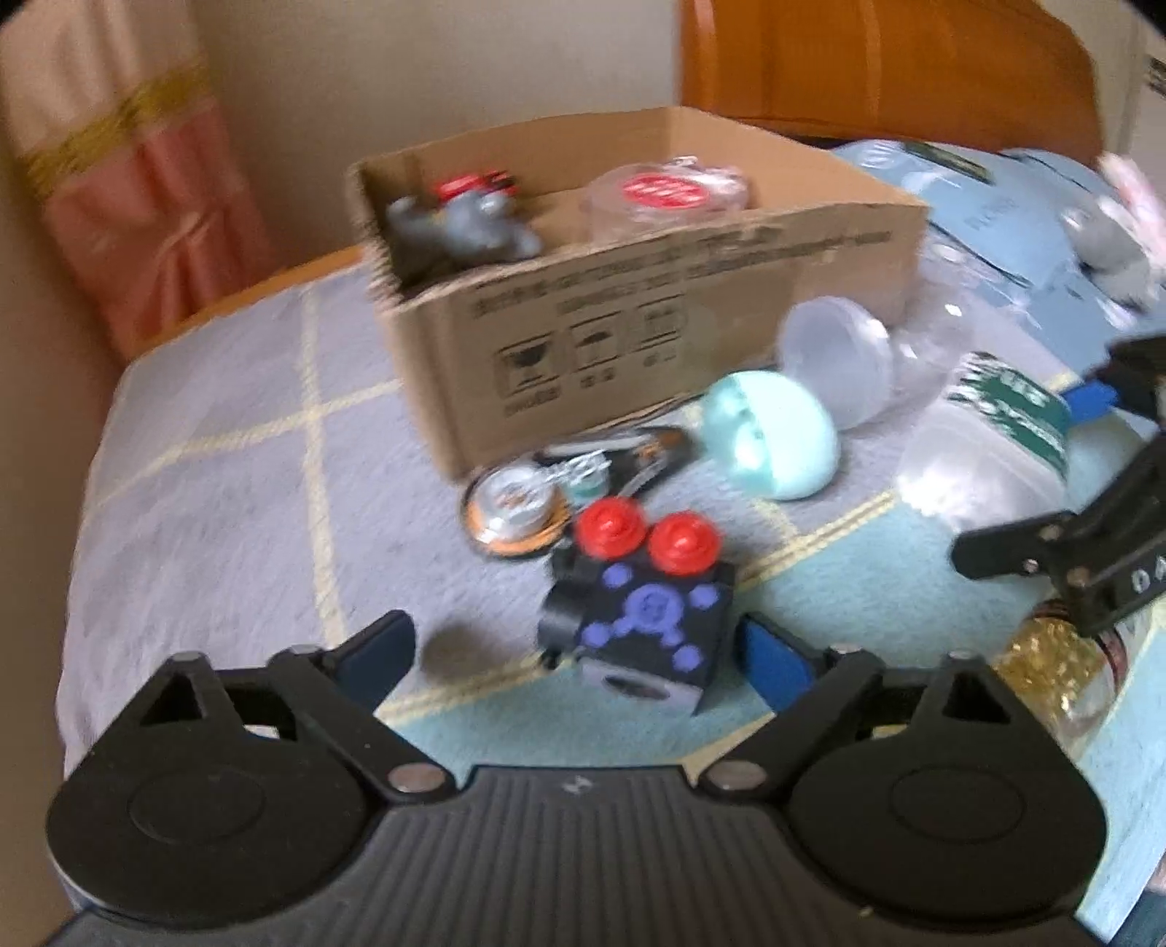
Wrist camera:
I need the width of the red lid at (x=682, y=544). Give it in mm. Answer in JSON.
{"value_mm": 19}
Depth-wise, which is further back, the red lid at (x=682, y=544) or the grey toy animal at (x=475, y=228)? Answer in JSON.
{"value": "grey toy animal"}
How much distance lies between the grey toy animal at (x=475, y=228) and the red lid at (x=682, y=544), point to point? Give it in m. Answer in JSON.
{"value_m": 0.196}
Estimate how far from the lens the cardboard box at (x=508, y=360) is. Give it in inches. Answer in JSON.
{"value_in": 6.5}
